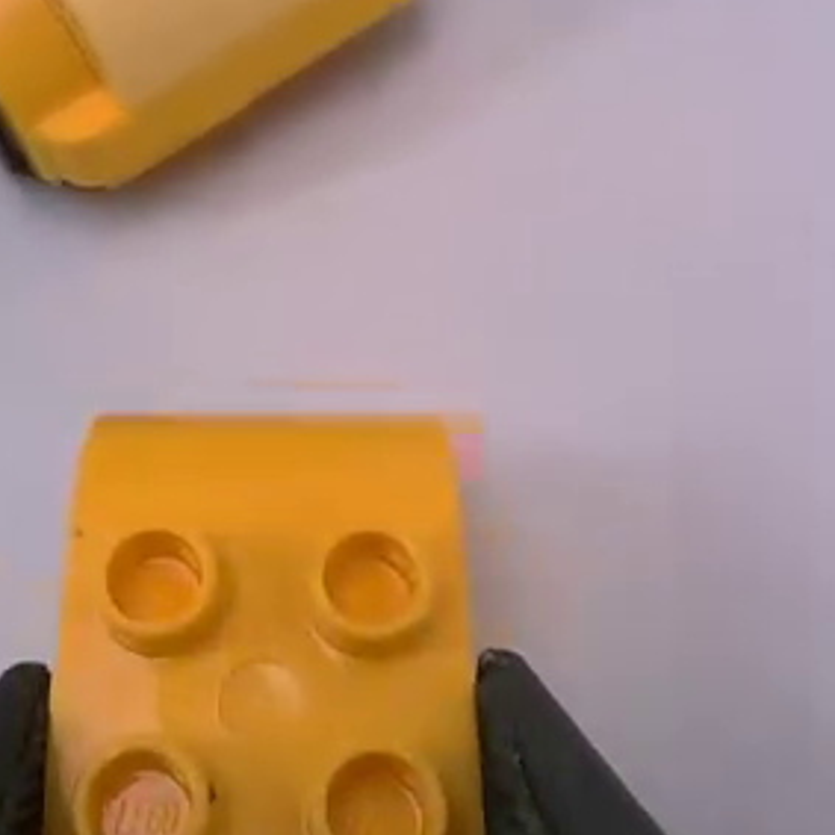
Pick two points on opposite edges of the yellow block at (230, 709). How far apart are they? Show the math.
Actual size ~ 3.1 cm
Edge pixels: (51, 709), (470, 709)
Size in the image = 470 - 51 = 419 px
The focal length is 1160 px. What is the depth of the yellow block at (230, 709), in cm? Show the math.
Depth = focal length * actual size / size in the image = 1160 * 3.1 / 419 = 8.6 cm
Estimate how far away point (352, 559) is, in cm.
9.2
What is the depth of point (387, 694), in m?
0.086
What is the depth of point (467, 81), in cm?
15.0
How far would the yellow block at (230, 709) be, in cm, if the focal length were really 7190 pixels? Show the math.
Depth = focal length * actual size / size in the image = 7190 * 3.1 / 419 = 53.2 cm
